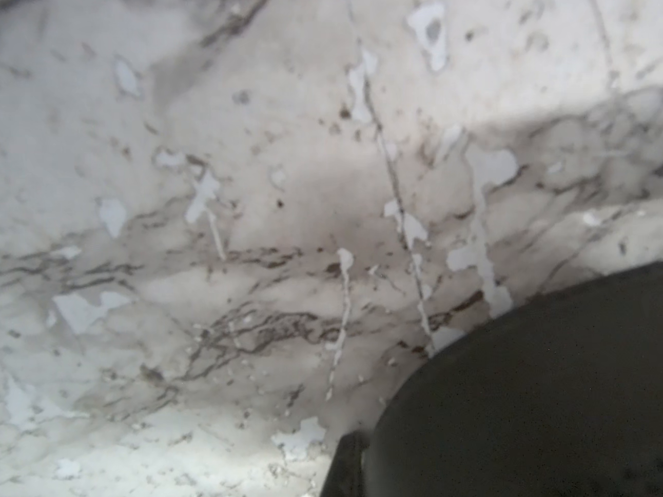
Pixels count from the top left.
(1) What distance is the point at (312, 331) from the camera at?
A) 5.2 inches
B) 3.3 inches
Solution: B)
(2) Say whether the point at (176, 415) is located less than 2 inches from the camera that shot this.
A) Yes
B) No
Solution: B)
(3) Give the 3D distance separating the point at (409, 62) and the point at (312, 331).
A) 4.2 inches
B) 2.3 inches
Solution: B)
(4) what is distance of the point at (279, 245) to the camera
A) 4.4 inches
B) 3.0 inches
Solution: B)
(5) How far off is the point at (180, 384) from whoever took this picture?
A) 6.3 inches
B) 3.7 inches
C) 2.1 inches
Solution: B)
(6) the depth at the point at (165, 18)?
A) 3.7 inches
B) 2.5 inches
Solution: B)
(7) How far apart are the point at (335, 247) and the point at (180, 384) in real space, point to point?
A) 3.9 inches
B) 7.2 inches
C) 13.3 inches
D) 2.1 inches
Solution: D)
